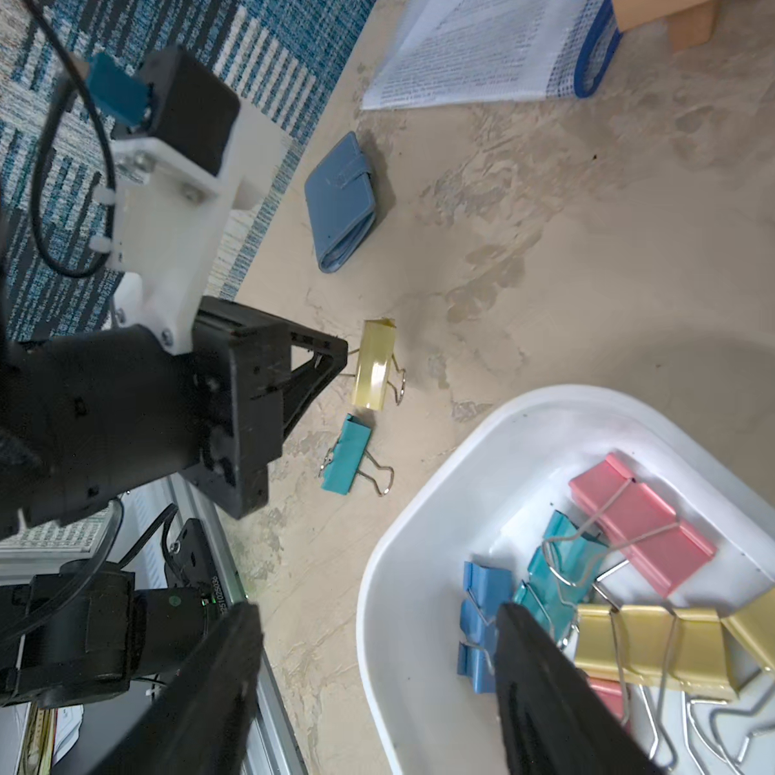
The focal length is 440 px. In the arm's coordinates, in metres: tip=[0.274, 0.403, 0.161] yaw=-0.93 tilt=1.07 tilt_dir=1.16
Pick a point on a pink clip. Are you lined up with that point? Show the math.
Pink clip: pixel (674, 553)
Where the gripper would land if it went straight down: (591, 607)
Gap right in the picture ≈ 0.036 m
Gap up in the picture ≈ 0.019 m
Picture right, in the arm's axes = (cos(yaw), sin(yaw)) = (cos(-0.93), sin(-0.93)) = (0.598, -0.802)
Picture up, in the arm's axes = (-sin(yaw), cos(yaw)) = (0.802, 0.598)
Move = gap right * picture right + gap up * picture up = 0.036 * (0.598, -0.802) + 0.019 * (0.802, 0.598) = (0.037, -0.018) m
Target = tip + move = (0.274, 0.403) + (0.037, -0.018) = (0.311, 0.385) m
Length of the move = sqrt(0.037^2 + (-0.018)^2) = 0.041 m
Lined up (within 0.02 m)? 0.041 >= 0.02, so no
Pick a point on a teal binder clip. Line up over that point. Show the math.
Teal binder clip: pixel (347, 453)
Where the gripper would land if it went straight down: (591, 607)
Gap right in the picture ≈ -0.151 m
Gap up in the picture ≈ 0.088 m
Picture right, in the arm's axes = (cos(yaw), sin(yaw)) = (cos(-0.93), sin(-0.93)) = (0.598, -0.802)
Picture up, in the arm's axes = (-sin(yaw), cos(yaw)) = (0.802, 0.598)
Move = gap right * picture right + gap up * picture up = -0.151 * (0.598, -0.802) + 0.088 * (0.802, 0.598) = (-0.020, 0.174) m
Target = tip + move = (0.274, 0.403) + (-0.020, 0.174) = (0.254, 0.577) m
Length of the move = sqrt((-0.020)^2 + 0.174^2) = 0.175 m
Lined up to begin with (within 0.02 m)? 0.175 >= 0.02, so no
